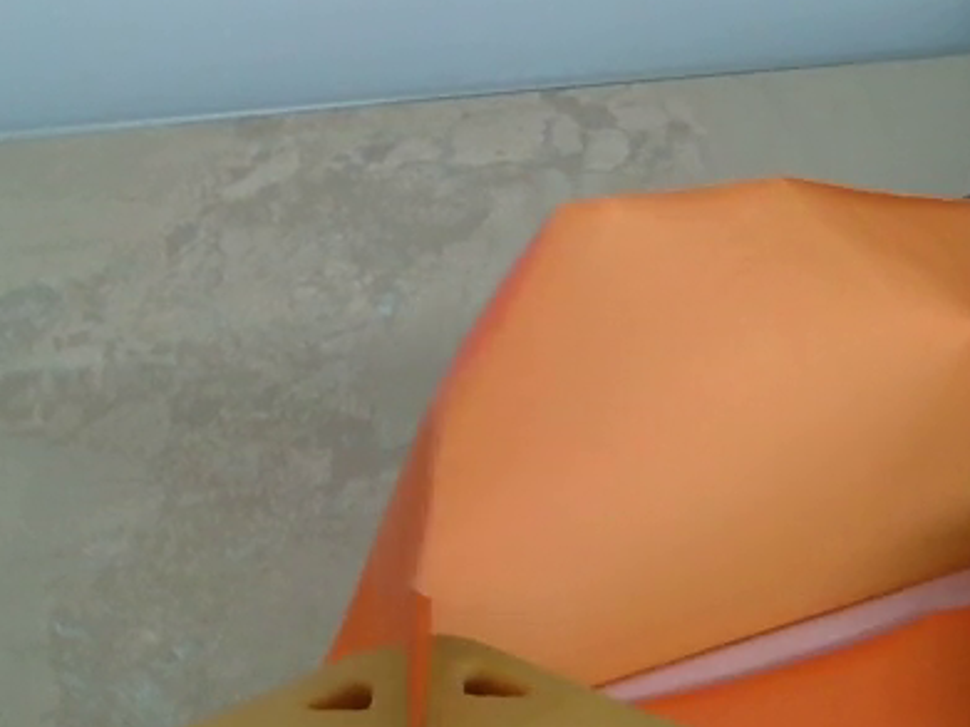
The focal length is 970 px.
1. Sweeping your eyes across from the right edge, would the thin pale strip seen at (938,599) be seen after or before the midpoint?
Before
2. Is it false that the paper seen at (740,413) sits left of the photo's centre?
Yes
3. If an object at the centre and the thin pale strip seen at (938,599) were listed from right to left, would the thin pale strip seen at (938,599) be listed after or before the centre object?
Before
